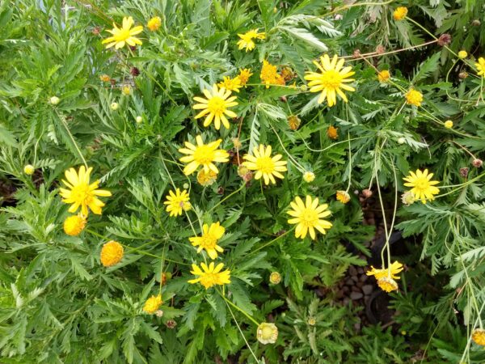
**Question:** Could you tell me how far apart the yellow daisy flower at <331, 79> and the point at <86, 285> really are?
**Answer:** 31.0 centimeters

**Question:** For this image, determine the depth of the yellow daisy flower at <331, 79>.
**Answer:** 53.4 centimeters

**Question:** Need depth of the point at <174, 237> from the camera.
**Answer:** 55.8 centimeters

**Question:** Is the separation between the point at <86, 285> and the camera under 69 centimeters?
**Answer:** yes

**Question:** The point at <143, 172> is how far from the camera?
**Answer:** 55.5 centimeters

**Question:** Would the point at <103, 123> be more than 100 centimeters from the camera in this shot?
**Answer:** no

